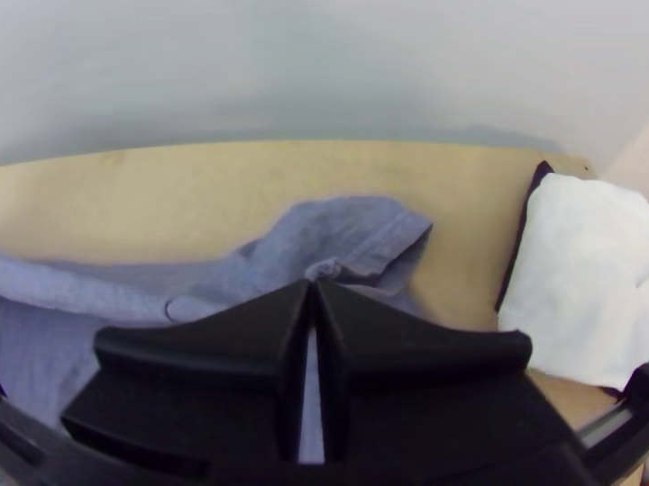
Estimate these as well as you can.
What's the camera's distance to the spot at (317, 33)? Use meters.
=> The camera sees the spot at (317, 33) at a depth of 0.236 m.
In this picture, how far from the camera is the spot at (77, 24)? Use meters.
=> The spot at (77, 24) is at a depth of 0.170 m.
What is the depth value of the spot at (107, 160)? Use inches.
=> In camera coordinates, the spot at (107, 160) has a depth of 11.0 in.
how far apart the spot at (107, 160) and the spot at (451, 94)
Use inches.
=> The spot at (107, 160) and the spot at (451, 94) sit about 15.9 in from each other.
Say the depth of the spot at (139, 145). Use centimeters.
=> The distance between the lens and the spot at (139, 145) is 32.7 cm.
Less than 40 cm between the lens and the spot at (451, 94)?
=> yes
